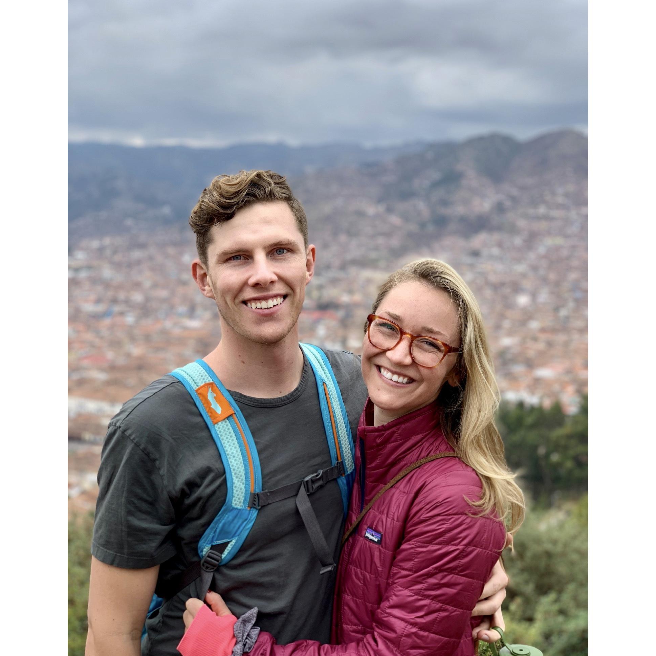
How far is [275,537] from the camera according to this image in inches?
85.5

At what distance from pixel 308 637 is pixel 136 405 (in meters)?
0.94

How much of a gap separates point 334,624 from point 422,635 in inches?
18.0

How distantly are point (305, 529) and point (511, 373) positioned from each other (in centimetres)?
5357

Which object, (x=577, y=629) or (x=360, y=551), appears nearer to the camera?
(x=360, y=551)

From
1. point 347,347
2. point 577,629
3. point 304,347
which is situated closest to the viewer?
point 304,347

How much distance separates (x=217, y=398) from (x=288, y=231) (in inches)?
23.3

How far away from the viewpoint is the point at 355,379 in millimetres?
2642

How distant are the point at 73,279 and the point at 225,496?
73349 millimetres

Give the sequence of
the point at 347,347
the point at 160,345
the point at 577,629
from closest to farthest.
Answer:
the point at 577,629 < the point at 347,347 < the point at 160,345

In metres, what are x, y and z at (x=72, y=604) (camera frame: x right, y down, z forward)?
(-3.71, 4.00, 9.99)

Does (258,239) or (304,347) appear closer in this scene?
(258,239)

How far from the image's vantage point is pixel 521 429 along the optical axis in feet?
100

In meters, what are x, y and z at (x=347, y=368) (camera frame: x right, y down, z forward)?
(0.08, 0.16, 2.67)

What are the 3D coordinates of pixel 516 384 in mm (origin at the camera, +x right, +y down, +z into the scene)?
(13873, 4130, 50722)

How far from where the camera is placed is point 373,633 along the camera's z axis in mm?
1952

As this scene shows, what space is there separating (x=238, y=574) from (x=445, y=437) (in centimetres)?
79

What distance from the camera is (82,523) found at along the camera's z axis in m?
12.4

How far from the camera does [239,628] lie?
2047 millimetres

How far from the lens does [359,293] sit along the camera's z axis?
221 ft

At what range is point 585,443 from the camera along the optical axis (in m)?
31.8

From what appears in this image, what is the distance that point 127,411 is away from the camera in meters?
2.06
